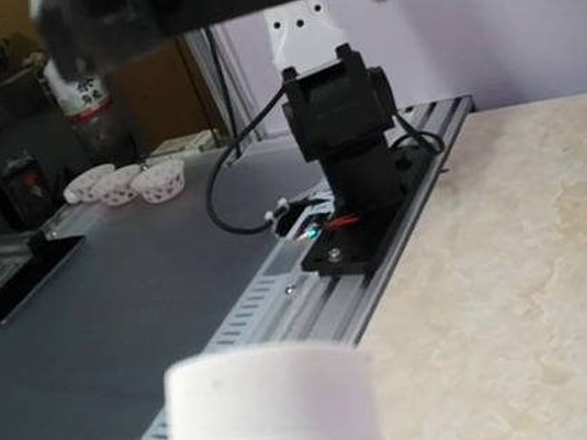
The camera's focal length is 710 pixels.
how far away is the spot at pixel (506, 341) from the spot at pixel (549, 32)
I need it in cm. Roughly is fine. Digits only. 40
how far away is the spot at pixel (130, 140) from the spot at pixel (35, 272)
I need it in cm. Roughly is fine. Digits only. 31
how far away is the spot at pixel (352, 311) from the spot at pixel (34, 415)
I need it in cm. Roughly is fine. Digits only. 28
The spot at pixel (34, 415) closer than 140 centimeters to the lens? Yes.
